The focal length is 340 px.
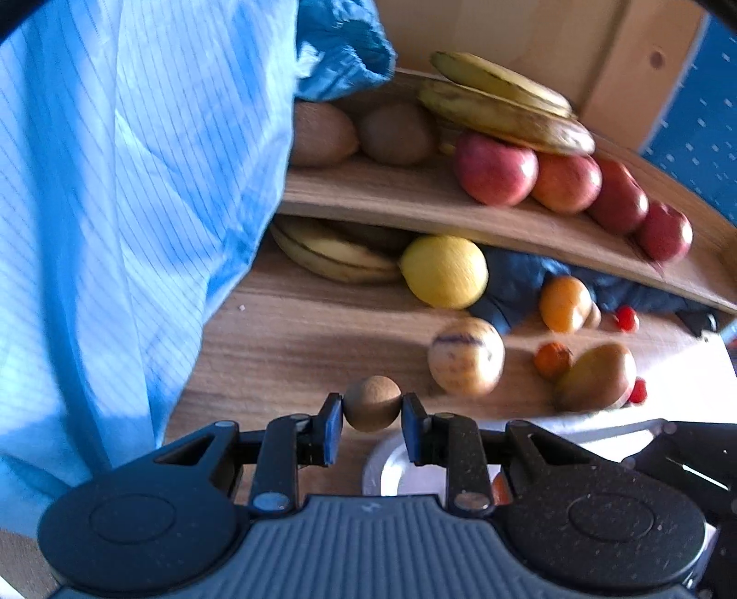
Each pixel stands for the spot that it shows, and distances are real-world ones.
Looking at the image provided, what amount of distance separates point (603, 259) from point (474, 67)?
0.617 feet

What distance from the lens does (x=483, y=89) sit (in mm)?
189

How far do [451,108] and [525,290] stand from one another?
0.497 ft

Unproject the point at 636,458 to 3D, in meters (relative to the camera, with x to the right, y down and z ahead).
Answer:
(0.122, 0.064, 0.113)

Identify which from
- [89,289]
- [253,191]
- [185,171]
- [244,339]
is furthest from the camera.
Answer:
[244,339]

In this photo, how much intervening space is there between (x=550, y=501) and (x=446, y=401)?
0.171 m

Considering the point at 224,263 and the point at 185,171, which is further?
the point at 224,263

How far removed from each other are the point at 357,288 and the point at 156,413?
6.69 inches

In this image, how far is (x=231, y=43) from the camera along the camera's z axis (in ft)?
0.410

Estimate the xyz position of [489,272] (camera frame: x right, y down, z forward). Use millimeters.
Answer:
(92, -37, 256)

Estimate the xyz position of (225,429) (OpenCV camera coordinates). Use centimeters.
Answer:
(-4.4, 3.3, 9.2)

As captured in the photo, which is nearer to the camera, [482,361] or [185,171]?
[185,171]

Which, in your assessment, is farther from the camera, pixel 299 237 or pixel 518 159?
pixel 299 237

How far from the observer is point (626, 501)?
4.7cm

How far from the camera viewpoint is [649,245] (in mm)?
251

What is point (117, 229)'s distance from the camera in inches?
3.66

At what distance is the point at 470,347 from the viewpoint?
19.7 cm

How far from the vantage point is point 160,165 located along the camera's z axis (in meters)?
0.138

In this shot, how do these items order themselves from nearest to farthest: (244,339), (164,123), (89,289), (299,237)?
(89,289)
(164,123)
(244,339)
(299,237)

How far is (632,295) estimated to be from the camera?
287 millimetres

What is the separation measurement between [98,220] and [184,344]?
0.115m

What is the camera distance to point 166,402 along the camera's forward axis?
6.87 inches

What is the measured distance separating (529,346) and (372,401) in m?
0.182
